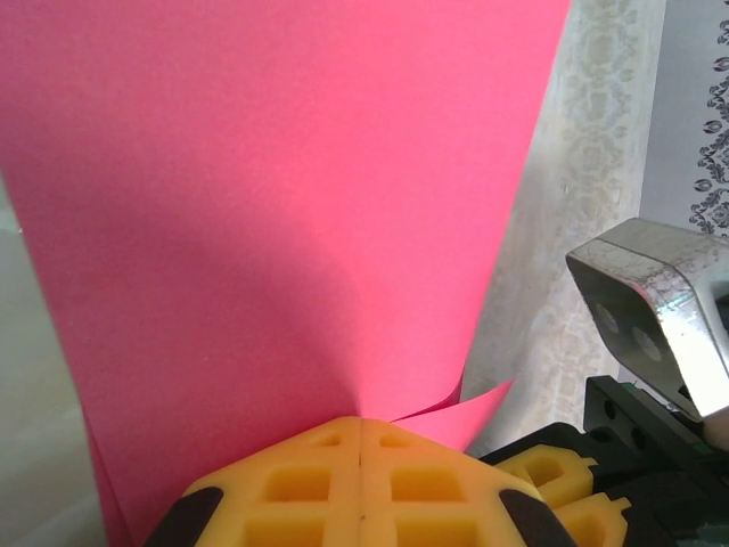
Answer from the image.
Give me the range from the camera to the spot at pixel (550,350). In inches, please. Approximately 9.2 inches.
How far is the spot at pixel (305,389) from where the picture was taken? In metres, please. Approximately 0.088 metres.
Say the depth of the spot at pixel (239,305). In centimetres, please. Approximately 7.3 centimetres.
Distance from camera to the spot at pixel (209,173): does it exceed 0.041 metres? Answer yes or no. Yes.
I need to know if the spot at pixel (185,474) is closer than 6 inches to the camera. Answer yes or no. Yes.
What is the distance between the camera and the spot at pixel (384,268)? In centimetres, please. Approximately 9.8 centimetres.
